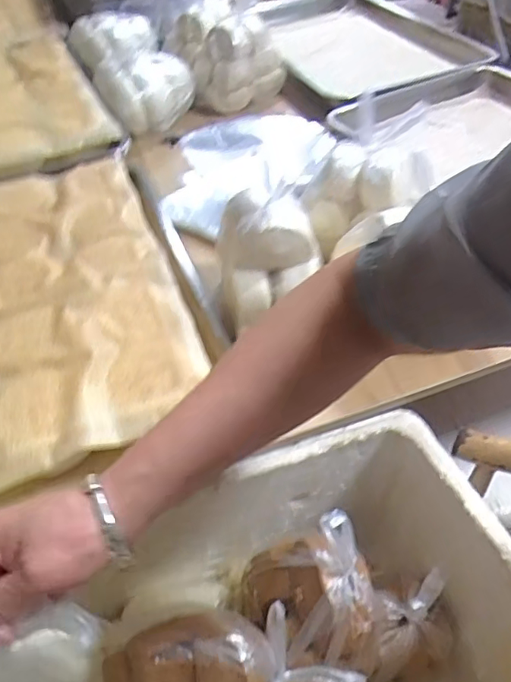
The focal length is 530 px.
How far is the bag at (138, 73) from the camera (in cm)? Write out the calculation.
Edges: (81, 16), (174, 124)
Actual size ~ 28.9 cm
Size in pixels = sqrt((174 - 81)**2 + (124 - 16)**2) = 143 px
Distance = focal length * actual size / size in pixels = 530 * 28.9 / 143 = 107.1 cm
